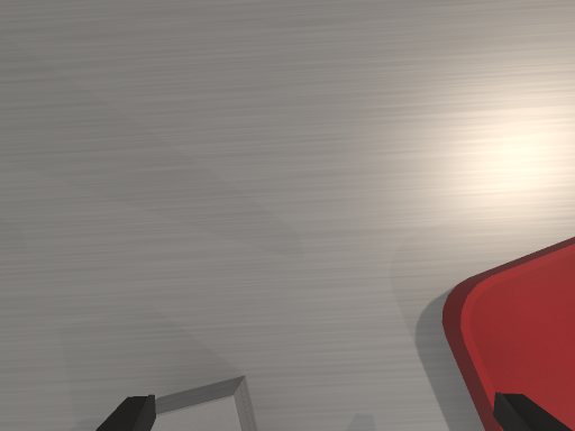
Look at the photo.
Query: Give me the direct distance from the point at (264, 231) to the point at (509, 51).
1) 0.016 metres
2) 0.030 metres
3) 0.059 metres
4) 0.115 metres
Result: 4
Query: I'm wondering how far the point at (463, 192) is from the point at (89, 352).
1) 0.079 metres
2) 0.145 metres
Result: 2
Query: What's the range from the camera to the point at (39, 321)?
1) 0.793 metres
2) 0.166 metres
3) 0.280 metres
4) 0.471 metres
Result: 2
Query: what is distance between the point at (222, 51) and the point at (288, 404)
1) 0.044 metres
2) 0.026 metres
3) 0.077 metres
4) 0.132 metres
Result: 4
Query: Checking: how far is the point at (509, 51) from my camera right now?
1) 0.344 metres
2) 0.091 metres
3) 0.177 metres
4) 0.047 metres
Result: 3
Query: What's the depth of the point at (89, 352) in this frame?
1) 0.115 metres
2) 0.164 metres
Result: 2
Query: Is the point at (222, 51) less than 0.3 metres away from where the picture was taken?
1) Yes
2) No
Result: 1
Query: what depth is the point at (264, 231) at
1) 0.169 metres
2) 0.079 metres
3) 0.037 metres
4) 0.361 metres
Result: 1
